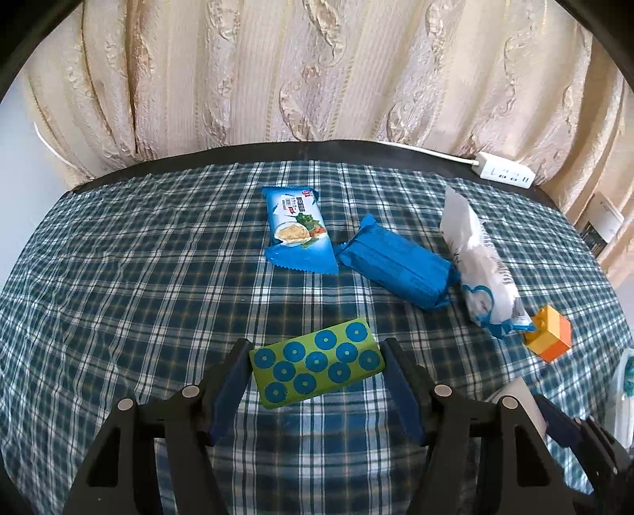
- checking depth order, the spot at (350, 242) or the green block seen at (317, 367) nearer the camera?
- the green block seen at (317, 367)
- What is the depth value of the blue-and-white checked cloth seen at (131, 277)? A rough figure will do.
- 179 mm
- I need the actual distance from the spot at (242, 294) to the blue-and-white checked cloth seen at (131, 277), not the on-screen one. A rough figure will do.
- 119 mm
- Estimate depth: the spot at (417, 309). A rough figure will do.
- 175 mm
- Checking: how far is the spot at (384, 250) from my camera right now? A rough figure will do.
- 181 mm
